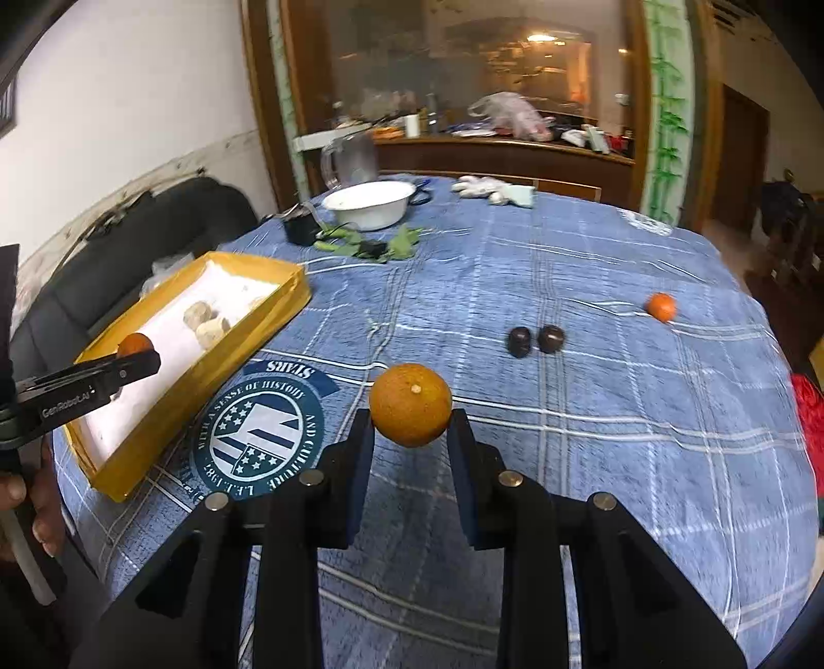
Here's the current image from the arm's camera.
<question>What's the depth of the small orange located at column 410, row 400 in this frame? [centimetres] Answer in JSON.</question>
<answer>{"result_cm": 10.8}</answer>
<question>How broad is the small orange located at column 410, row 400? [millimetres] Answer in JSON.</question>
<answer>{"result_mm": 30}</answer>
